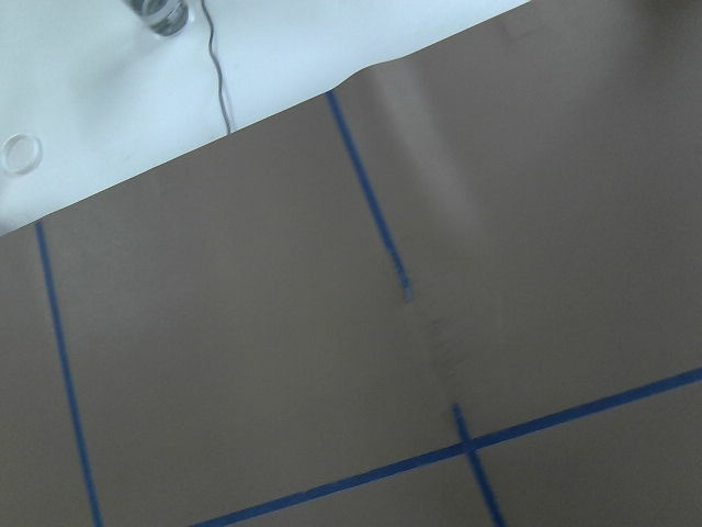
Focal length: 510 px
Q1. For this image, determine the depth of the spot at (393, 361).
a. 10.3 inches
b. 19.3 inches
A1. b

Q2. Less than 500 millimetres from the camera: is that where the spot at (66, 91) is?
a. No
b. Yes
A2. a

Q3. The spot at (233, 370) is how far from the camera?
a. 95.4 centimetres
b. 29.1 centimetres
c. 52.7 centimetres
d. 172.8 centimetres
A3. c

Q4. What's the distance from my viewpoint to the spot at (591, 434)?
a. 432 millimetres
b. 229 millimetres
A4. a

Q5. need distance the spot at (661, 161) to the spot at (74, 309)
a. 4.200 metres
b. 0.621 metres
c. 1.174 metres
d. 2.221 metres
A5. b

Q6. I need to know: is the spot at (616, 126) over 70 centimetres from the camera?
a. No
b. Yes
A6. a

